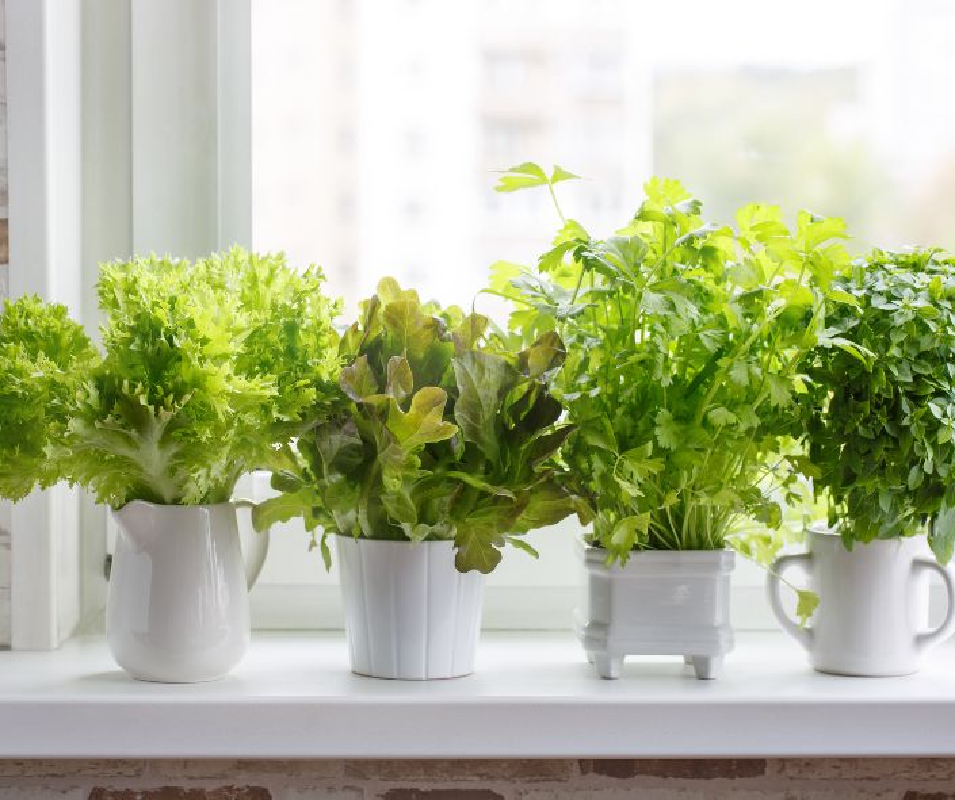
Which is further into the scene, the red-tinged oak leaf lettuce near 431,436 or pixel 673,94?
pixel 673,94
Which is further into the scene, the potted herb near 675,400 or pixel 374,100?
pixel 374,100
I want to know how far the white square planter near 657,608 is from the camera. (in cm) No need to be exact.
around 119 centimeters
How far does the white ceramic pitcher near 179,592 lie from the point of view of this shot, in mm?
around 1140 millimeters
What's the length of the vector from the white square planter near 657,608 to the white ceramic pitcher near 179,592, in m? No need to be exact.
around 0.32 meters
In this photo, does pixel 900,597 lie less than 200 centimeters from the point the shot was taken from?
yes
